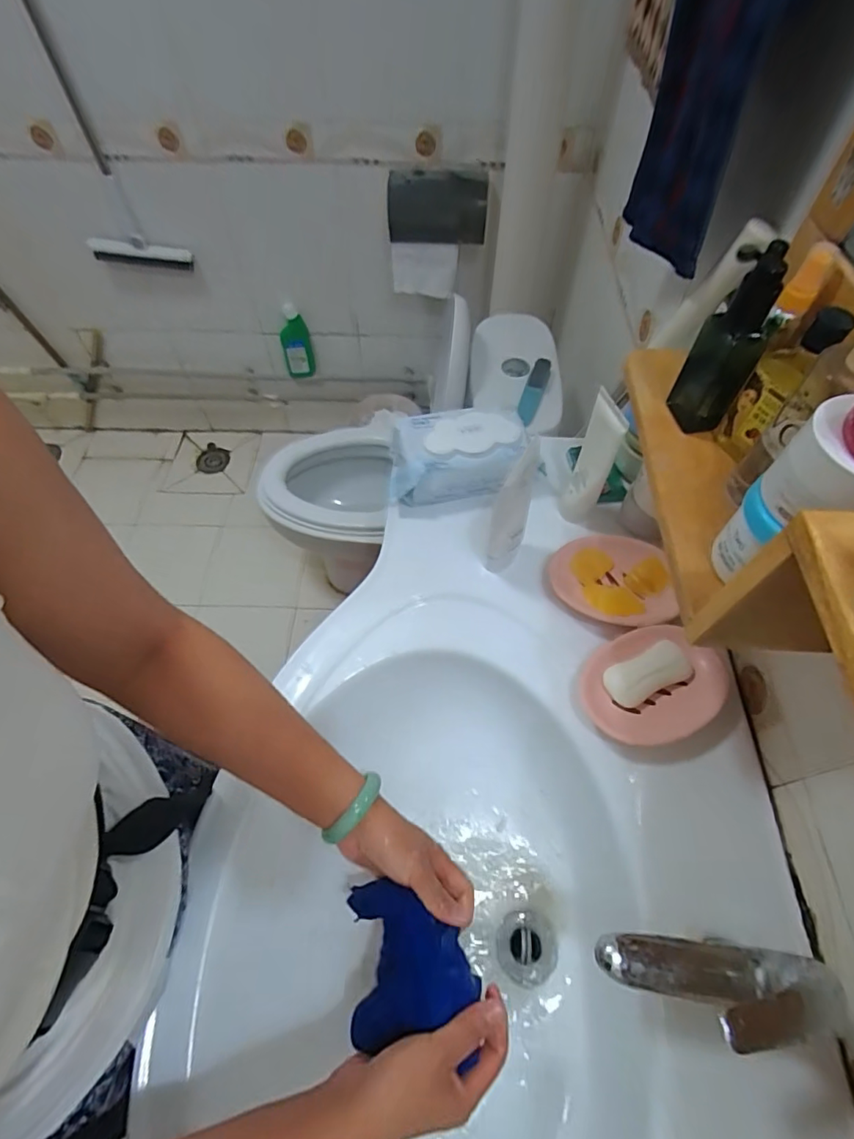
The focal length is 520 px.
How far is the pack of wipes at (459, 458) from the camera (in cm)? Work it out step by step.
Edge pixels: (392, 461), (527, 442)
True size ≈ 17.9 cm
Size in pixels = √((527 − 392)² + (461 − 442)²) = 136 px
Distance = focal length × true size ÷ size in pixels = 520 × 17.9 ÷ 136 = 68.4 cm
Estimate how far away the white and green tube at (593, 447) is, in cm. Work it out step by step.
Edge pixels: (614, 402), (571, 522)
True size ≈ 14.3 cm
Size in pixels = √((614 − 571)² + (522 − 402)²) = 127 px
Distance = focal length × true size ÷ size in pixels = 520 × 14.3 ÷ 127 = 58.6 cm
